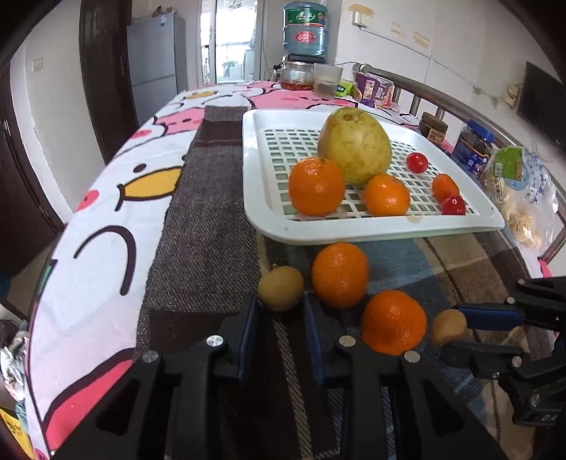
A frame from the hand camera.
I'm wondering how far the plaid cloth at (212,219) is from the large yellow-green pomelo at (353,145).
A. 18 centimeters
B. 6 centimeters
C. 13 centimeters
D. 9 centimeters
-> C. 13 centimeters
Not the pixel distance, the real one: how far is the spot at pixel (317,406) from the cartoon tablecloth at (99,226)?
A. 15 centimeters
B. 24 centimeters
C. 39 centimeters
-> B. 24 centimeters
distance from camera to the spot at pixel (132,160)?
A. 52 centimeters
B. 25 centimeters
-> B. 25 centimeters
